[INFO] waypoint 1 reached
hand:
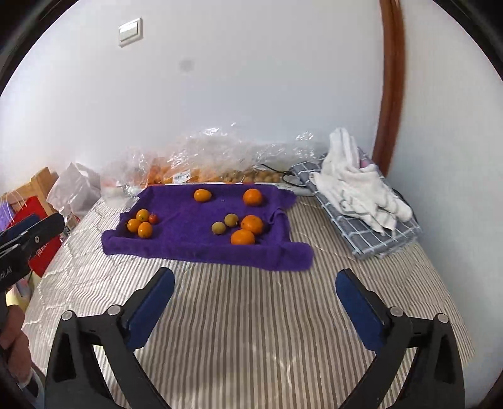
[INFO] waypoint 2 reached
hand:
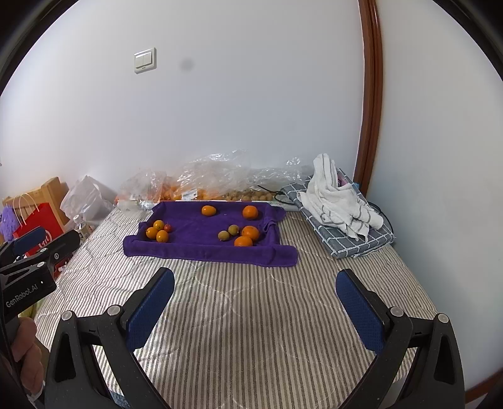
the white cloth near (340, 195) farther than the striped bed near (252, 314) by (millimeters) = 169
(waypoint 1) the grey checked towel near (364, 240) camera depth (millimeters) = 313
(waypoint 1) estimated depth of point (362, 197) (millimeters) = 348
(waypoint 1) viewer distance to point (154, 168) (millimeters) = 513
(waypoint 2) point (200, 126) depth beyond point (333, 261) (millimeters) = 191
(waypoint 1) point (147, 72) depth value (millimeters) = 396
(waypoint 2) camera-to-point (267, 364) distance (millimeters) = 217
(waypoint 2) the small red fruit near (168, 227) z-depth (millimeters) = 475
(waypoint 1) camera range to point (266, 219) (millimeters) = 378
